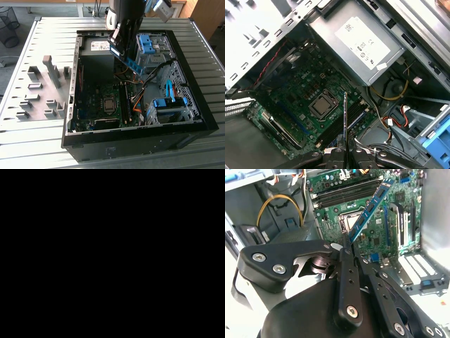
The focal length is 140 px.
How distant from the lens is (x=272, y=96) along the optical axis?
0.350m

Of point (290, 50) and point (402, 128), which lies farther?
point (402, 128)

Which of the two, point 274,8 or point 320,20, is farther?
point 274,8

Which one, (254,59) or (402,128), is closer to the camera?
(254,59)

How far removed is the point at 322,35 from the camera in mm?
210

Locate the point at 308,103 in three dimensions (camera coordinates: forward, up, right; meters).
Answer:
(0.350, -0.042, -0.072)

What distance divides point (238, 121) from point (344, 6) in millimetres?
334

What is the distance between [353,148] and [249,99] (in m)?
0.297

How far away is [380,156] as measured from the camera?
0.315ft

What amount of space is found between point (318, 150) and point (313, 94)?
14.3 centimetres

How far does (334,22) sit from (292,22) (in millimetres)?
60

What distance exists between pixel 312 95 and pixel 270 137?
0.151 meters

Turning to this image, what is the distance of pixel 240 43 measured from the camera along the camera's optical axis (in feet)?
1.194

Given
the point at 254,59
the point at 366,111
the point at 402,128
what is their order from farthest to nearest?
the point at 366,111 > the point at 402,128 > the point at 254,59

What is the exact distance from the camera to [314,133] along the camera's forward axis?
351 mm

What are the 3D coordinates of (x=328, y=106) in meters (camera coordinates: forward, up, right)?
(0.345, -0.050, -0.021)

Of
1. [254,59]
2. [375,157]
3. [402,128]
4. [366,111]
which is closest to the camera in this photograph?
[375,157]

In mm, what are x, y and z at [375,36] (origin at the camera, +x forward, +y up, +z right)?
(210, 75, 59)

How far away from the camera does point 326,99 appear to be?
0.347m

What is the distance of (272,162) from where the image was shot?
307 mm

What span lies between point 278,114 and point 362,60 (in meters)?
0.215

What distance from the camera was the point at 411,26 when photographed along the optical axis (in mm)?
194

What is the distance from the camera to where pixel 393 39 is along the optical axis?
0.685 feet
